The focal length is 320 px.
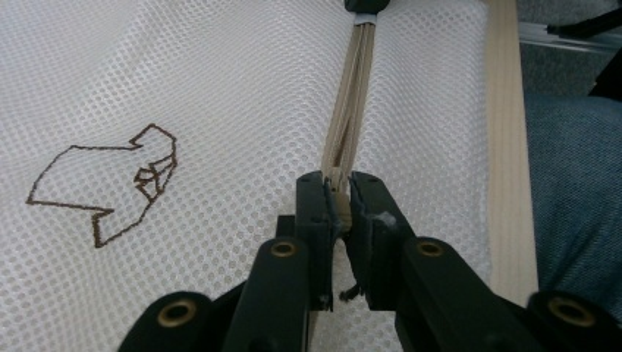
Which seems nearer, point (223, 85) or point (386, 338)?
point (386, 338)

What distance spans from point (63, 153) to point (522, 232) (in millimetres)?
214

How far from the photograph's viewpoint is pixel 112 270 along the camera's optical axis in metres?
0.13

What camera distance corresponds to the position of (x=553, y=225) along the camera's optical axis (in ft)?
0.63

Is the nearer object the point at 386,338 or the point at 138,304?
the point at 386,338

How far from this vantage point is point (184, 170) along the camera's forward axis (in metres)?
0.15

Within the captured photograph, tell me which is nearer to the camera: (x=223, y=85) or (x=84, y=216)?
(x=84, y=216)

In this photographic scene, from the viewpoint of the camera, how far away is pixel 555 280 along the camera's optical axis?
0.633 feet

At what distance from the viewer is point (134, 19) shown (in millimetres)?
189

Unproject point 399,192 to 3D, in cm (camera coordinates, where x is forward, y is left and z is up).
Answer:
(13.9, -3.9, -0.7)

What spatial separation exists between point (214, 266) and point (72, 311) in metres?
0.06

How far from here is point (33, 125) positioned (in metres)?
0.16

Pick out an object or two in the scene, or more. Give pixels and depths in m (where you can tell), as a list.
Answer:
- mesh [220, 72]
- beige zipper [352, 110]: 0.157 m

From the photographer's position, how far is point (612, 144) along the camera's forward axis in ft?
0.60

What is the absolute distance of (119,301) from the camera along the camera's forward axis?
0.409 feet

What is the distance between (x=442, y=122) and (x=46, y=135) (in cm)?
19.7

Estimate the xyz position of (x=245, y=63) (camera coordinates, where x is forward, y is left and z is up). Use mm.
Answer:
(175, 36, 62)

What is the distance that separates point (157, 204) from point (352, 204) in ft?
0.31
